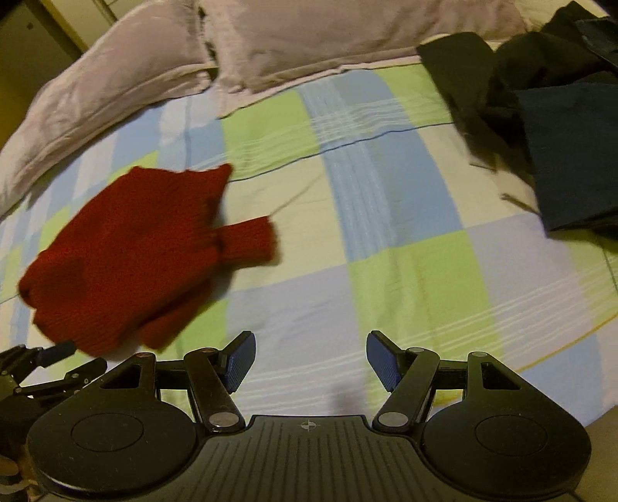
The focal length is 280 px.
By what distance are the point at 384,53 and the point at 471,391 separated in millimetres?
561

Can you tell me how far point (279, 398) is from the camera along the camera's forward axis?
0.921 feet

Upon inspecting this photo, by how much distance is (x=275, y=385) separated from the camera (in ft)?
0.939

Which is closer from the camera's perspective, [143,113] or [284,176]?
[284,176]

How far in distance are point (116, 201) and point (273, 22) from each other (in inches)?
16.66

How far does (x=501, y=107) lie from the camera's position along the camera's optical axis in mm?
245

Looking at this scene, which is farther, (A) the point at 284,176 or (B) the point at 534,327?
(A) the point at 284,176

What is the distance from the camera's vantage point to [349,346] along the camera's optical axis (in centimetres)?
28.4

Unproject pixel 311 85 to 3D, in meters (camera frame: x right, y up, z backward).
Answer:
(0.013, 0.321, -0.434)

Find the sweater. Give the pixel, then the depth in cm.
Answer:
(131, 254), 33.5 cm

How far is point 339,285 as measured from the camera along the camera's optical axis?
0.309 meters

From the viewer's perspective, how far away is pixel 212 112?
1.542ft

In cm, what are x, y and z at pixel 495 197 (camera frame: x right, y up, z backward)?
(23.9, 8.9, -29.7)

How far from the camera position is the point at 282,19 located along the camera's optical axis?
388mm

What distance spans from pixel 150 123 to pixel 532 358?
76.6 centimetres

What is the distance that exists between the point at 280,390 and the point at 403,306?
0.505 ft

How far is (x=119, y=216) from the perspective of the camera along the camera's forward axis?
350 millimetres

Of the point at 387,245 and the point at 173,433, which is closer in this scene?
the point at 173,433
